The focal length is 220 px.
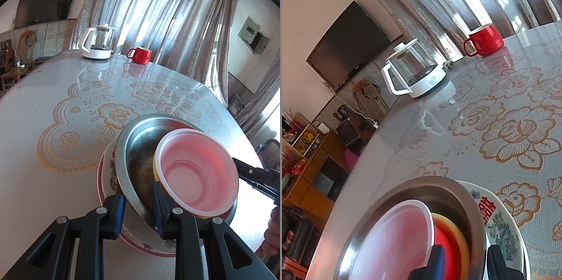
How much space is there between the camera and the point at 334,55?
214.9 centimetres

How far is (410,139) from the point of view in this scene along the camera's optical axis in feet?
1.59

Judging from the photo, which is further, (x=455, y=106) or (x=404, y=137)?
(x=404, y=137)

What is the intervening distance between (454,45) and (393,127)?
143.7cm

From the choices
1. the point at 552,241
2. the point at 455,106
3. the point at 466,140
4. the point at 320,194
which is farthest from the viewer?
the point at 320,194

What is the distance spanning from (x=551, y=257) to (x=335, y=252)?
391 mm

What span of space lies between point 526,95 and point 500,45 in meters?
0.35

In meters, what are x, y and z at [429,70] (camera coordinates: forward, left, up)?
(0.650, -0.015, 0.215)

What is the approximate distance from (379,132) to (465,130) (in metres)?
0.41

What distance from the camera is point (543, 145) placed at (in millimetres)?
227

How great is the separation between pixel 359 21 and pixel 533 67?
6.434 feet

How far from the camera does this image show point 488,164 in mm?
265

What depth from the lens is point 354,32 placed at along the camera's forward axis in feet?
6.32

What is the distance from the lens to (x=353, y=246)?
200mm

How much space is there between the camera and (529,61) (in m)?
0.42

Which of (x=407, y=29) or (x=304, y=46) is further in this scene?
(x=304, y=46)

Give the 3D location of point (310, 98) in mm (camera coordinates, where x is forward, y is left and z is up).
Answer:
(2694, 1534, 640)

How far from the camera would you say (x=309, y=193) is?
245.0cm

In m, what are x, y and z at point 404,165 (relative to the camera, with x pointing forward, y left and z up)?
(0.416, 0.034, -0.048)

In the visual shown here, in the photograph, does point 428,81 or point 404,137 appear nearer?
point 404,137

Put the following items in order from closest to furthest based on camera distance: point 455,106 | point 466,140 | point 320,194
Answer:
point 466,140 < point 455,106 < point 320,194

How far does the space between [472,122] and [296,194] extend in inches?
102.36

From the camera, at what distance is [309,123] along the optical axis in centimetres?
301.1
